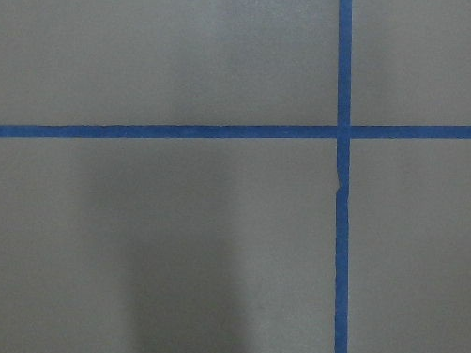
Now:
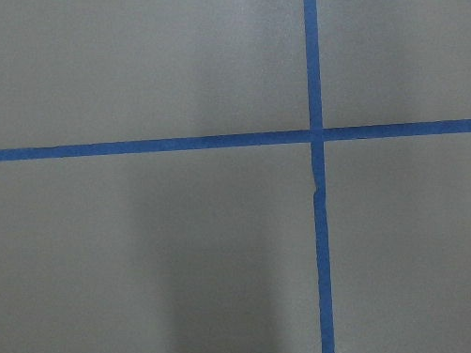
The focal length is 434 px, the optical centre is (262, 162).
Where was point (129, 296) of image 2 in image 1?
[137, 286]
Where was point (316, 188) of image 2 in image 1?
[339, 185]
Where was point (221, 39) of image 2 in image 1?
[250, 24]
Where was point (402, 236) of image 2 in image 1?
[422, 238]
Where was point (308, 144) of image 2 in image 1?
[334, 140]
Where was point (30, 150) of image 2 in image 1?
[36, 127]
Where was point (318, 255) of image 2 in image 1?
[337, 253]
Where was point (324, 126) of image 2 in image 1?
[351, 123]
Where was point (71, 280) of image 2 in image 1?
[76, 267]
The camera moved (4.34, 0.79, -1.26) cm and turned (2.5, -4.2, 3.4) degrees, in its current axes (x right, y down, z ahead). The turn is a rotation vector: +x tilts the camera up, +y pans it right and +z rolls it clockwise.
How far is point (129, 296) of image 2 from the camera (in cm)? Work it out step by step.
Same point in image 1: (137, 286)
Lens distortion: small
Without the rotation = (137, 286) rotated by (-2.5, 4.2, -3.4) degrees = (177, 311)
Parallax in x = 177 - 129 = 48 px
Pixels from centre = 177 - 262 = -85 px
Depth = (focal length · move right - pixels from centre · move ahead) / parallax = (434 · 4.34 - (-85) · (-1.26)) / 48 = (1883.56 - 107.1) / 48 = 1776.46 / 48 = 37.0 cm
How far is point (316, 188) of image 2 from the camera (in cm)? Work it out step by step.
Same point in image 1: (339, 185)
Lens distortion: small
Without the rotation = (339, 185) rotated by (-2.5, 4.2, -3.4) degrees = (374, 199)
Parallax in x = 374 - 316 = 58 px
Pixels from centre = 374 - 262 = 112 px
Depth = (focal length · move right - pixels from centre · move ahead) / parallax = (434 · 4.34 - 112 · (-1.26)) / 58 = (1883.56 - (-141.12)) / 58 = 2024.68 / 58 = 34.9 cm
